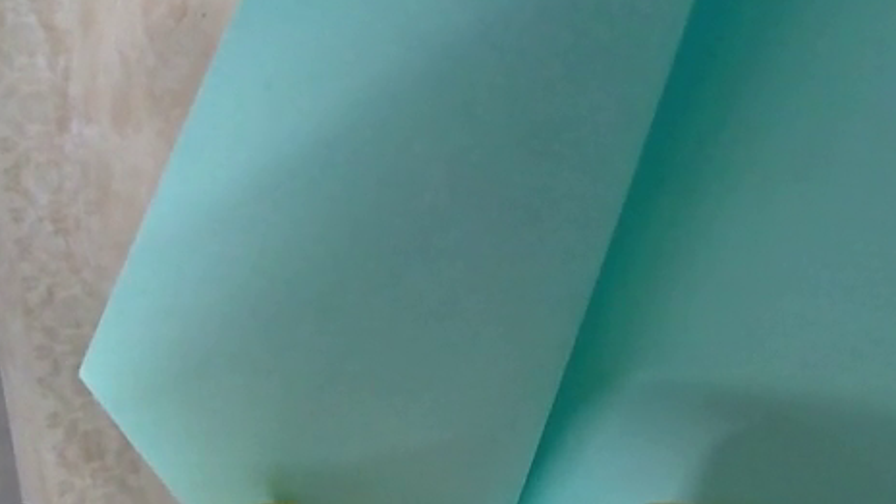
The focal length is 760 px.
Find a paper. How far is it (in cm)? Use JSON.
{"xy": [344, 311], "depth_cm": 8.9}
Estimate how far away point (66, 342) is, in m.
0.360
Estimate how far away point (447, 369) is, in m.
0.091
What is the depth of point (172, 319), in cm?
9.2
